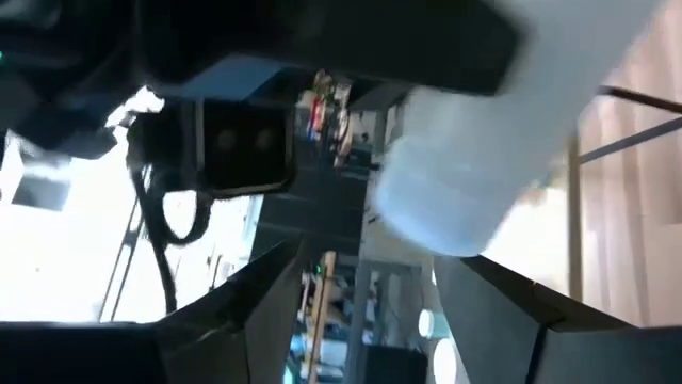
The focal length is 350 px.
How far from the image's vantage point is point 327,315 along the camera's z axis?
3.01 metres

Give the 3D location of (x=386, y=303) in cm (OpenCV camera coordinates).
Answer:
(37.2, 93.5, 297.3)

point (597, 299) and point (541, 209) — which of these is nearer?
point (541, 209)

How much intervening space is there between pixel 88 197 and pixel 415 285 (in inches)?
117.60

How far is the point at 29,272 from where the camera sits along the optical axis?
281.8cm

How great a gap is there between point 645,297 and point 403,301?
2.81m

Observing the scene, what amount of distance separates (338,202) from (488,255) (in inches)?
125.52

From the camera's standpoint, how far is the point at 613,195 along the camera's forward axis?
41.7 centimetres

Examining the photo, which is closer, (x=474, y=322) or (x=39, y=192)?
(x=474, y=322)

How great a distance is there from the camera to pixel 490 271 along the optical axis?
0.08 meters

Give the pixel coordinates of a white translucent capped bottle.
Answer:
(458,182)

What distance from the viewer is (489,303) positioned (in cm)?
7.3

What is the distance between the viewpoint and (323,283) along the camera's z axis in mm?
3079

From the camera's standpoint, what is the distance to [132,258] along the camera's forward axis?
10.151 ft

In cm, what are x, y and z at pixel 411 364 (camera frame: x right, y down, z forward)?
(54.9, 135.1, 274.2)

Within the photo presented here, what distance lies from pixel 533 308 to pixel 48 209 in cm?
380.1

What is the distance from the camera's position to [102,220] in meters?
3.04
